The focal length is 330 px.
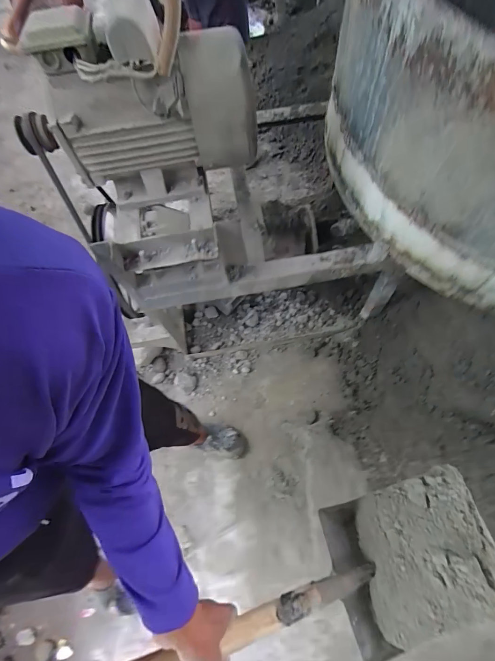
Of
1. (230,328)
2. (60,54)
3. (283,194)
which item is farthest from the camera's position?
(283,194)

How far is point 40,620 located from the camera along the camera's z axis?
45.29 inches

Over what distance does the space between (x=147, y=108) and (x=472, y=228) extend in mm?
725

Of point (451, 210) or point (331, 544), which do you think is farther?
point (451, 210)

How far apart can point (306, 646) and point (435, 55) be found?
5.228ft

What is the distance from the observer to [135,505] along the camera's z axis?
0.356 m

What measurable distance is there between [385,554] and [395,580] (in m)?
0.039

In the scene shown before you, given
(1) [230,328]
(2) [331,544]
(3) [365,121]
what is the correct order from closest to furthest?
(2) [331,544] < (3) [365,121] < (1) [230,328]

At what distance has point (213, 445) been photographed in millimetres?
1271

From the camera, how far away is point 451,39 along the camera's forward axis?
527 millimetres

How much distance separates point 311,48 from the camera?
2.189 metres

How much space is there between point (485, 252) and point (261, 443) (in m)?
0.965

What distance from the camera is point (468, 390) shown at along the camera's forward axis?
3.274 feet

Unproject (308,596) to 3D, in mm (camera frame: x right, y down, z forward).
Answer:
(96, 408, 490)

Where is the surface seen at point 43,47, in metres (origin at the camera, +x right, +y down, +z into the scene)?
(-0.362, -0.506, 0.649)

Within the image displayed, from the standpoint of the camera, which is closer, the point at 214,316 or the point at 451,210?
the point at 451,210

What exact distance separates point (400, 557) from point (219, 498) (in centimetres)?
81.3

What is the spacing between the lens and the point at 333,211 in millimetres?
1566

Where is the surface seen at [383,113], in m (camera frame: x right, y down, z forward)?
(0.314, -0.491, 0.754)

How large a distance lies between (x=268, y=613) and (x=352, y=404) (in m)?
0.923

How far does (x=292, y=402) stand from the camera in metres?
1.353

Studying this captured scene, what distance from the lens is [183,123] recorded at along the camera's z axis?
2.396ft

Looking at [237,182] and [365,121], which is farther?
[237,182]
